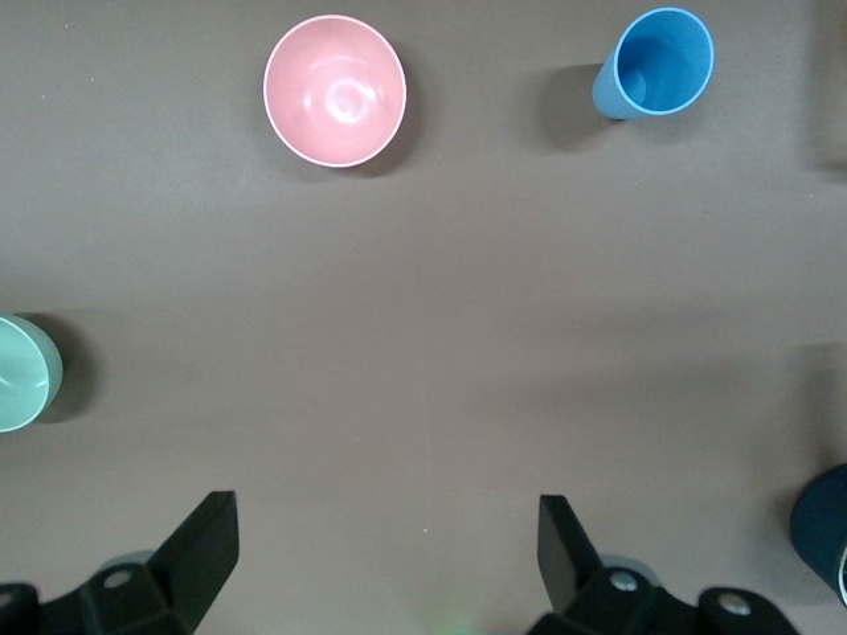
> Could you tell me the width of the pink bowl?
Approximately 13.2 centimetres.
